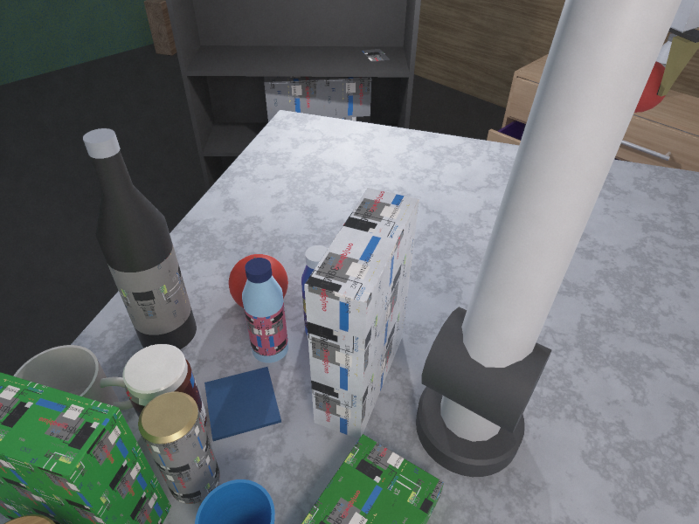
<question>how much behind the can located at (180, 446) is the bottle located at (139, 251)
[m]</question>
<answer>0.104</answer>
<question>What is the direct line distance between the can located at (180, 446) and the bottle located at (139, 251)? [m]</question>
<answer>0.221</answer>
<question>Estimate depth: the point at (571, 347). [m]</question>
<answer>0.697</answer>
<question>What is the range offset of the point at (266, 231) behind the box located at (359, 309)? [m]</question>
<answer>0.429</answer>
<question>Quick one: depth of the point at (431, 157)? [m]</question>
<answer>1.061</answer>
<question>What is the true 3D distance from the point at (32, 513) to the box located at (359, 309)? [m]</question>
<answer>0.360</answer>
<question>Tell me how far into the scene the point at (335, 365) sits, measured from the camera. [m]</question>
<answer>0.515</answer>
